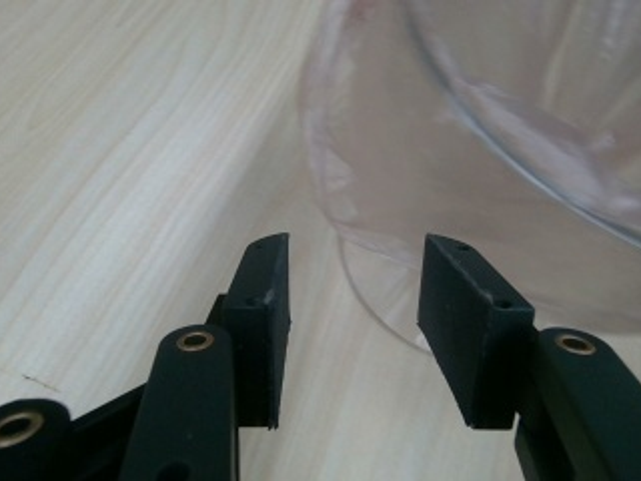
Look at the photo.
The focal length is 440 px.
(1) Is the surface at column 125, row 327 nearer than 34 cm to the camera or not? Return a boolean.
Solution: true
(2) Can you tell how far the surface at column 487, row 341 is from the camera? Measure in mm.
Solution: It's roughly 75 mm from the lens.
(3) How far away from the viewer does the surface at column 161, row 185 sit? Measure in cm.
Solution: The camera is 25.9 cm from the surface at column 161, row 185.
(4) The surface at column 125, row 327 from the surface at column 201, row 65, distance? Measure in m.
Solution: Roughly 0.186 m in a straight line.
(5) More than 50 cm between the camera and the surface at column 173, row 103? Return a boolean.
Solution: false
